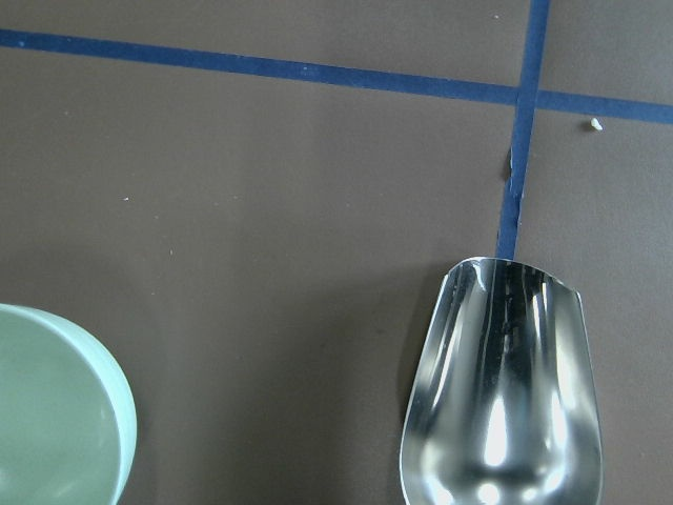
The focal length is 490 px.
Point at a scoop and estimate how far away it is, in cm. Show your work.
Position in the image: (501, 431)
Edge pixels: (414, 381), (592, 381)
Apparent size = 592 - 414 = 178 px
True size ~ 9.6 cm
Depth = focal length * true size / apparent size = 490 * 9.6 / 178 = 26.4 cm
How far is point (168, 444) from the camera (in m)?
0.277
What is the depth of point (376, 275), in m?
0.270
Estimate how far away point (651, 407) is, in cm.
26.4
